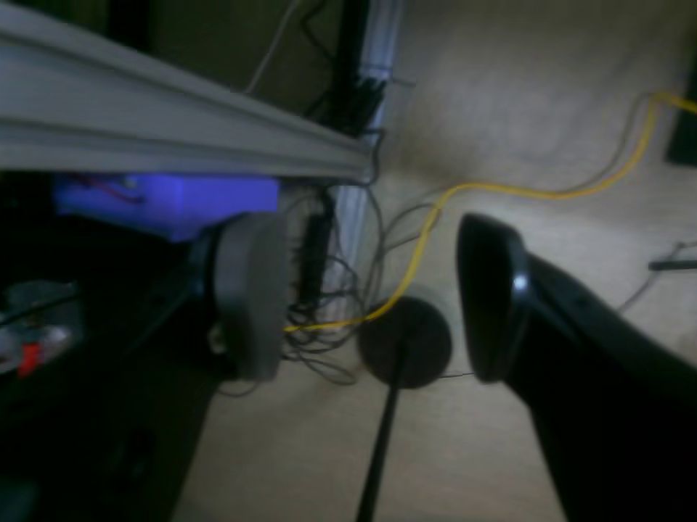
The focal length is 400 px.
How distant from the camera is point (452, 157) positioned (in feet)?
2.675

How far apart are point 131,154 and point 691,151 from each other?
0.921m

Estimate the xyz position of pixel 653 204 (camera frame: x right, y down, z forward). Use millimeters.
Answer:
(602, -111, 750)

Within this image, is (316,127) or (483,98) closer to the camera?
(316,127)

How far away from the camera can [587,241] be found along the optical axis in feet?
2.594

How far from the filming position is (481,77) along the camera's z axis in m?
0.771

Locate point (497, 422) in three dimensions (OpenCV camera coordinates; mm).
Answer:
(348, 377, 907)

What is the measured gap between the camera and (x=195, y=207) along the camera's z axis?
0.875 feet

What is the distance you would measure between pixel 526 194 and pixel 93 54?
783 mm

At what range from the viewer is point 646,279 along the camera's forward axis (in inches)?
30.71

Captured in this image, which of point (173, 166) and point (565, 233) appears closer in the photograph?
point (173, 166)

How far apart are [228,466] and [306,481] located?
22.6cm

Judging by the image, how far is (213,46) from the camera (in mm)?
880

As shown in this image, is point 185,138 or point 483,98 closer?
point 185,138

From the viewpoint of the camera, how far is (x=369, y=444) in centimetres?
100.5

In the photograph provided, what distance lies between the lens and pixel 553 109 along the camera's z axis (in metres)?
0.754

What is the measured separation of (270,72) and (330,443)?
0.900 m
